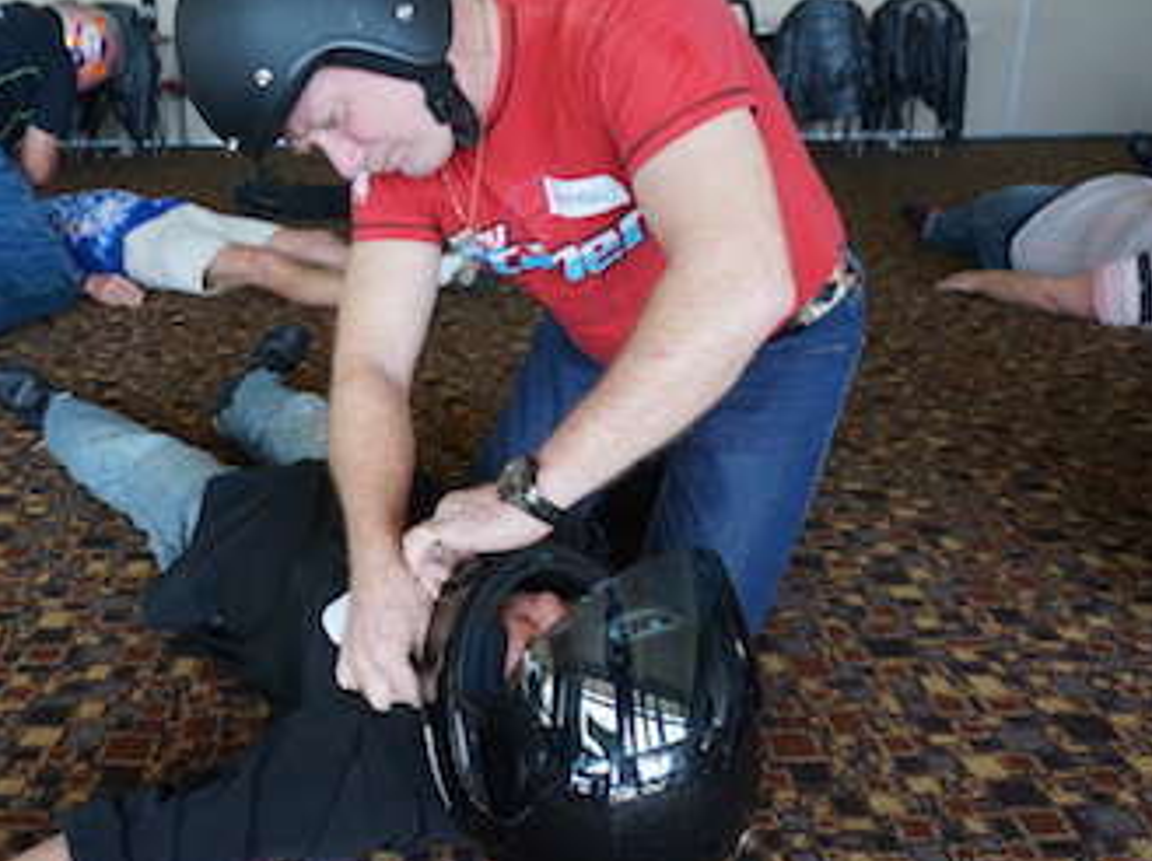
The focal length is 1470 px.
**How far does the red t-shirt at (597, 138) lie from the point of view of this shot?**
The camera is 1.47 m from the red t-shirt at (597, 138).

